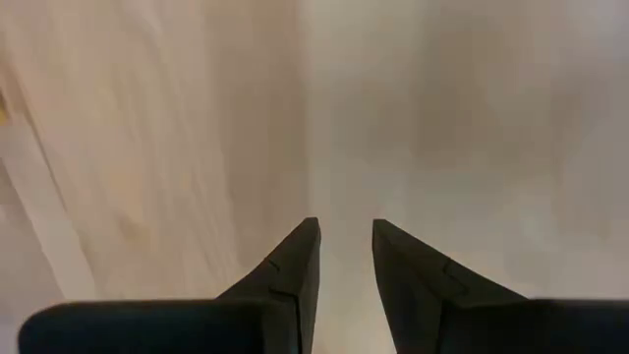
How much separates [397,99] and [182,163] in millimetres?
124

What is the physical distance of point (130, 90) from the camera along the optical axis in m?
0.175

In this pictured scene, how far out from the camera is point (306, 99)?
0.146 metres

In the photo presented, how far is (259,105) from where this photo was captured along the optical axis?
0.154 metres

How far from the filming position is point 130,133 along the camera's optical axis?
0.186m

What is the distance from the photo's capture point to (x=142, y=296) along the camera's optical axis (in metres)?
0.246

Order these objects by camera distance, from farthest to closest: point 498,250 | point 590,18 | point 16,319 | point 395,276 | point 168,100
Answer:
point 16,319
point 168,100
point 498,250
point 590,18
point 395,276

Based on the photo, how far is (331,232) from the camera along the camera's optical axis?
6.65 inches

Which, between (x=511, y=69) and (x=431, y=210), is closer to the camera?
(x=511, y=69)

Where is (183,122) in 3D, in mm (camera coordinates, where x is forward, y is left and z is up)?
(172, 72, 30)

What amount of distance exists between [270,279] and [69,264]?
282 millimetres

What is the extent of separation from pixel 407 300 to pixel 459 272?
0.047ft

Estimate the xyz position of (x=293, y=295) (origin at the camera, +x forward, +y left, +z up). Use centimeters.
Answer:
(6.1, 0.4, -2.2)

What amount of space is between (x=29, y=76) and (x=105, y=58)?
65mm

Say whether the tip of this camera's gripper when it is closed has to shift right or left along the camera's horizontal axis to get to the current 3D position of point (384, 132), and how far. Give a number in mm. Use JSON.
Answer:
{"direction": "right", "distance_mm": 20}

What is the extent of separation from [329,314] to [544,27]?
17.3 cm

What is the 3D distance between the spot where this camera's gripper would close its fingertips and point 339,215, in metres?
0.054

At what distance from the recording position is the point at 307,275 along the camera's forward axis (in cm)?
7.7

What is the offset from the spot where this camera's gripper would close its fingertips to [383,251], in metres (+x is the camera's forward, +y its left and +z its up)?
(-0.018, -0.009, -0.002)

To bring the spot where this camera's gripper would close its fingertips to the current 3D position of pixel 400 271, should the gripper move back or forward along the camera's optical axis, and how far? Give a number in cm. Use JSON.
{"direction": "back", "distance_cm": 2.9}

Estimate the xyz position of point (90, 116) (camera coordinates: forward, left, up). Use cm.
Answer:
(19.1, 13.6, 3.8)

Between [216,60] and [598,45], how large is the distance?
0.151 meters

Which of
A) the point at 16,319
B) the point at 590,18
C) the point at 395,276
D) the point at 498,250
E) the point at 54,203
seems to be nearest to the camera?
the point at 395,276

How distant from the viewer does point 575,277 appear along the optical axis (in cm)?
13.8

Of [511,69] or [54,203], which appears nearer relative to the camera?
[511,69]

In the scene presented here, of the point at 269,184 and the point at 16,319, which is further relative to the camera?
the point at 16,319

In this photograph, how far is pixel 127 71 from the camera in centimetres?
17.0
